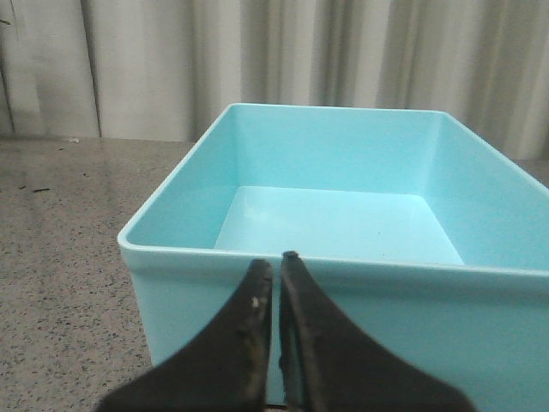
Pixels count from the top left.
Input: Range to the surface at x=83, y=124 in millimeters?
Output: 653 millimetres
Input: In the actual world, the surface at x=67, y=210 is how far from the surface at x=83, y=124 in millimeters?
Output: 257 millimetres
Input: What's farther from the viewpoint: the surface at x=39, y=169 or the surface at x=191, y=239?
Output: The surface at x=39, y=169
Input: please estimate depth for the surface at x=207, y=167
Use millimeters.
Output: 351 millimetres
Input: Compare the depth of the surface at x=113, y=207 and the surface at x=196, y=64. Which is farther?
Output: The surface at x=196, y=64
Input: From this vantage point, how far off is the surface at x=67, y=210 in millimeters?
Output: 440 millimetres
